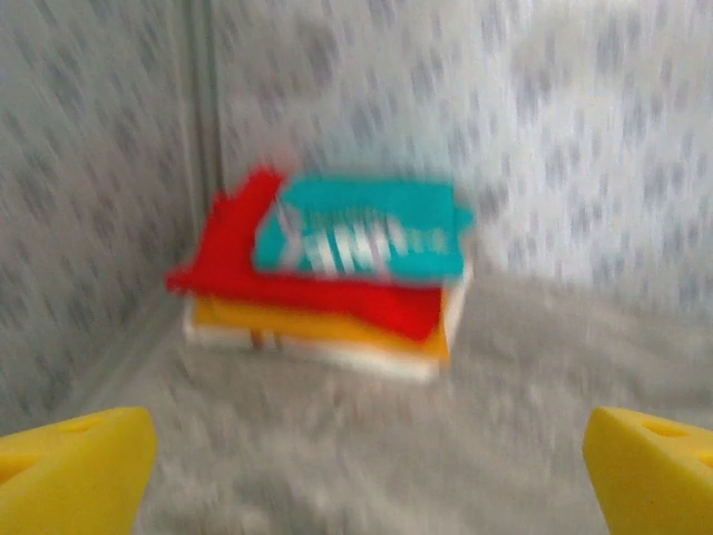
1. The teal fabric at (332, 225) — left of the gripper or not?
Yes.
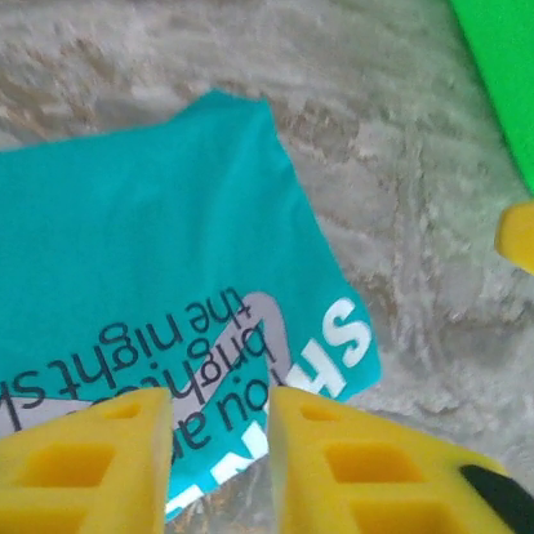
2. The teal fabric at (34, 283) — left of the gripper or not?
Yes.
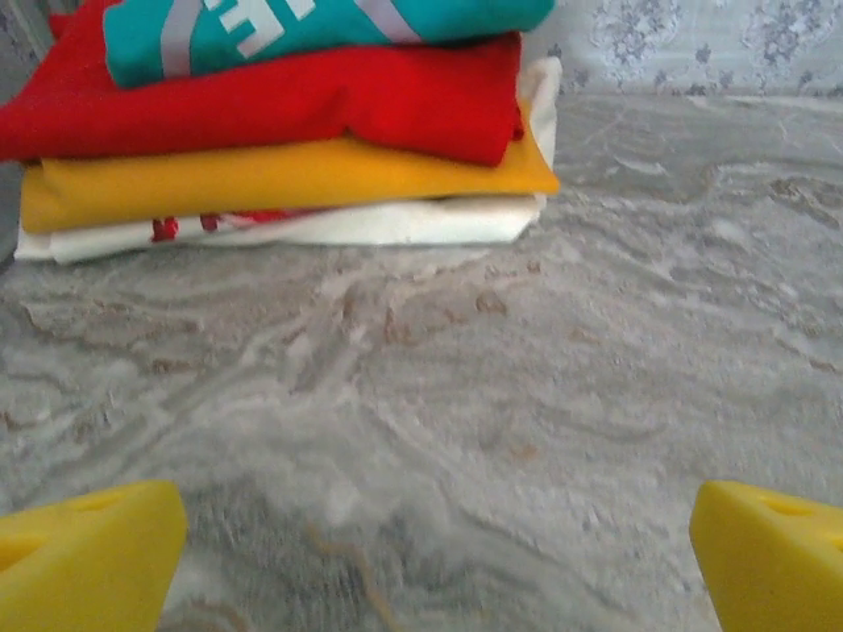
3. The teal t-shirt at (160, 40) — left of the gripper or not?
Yes.
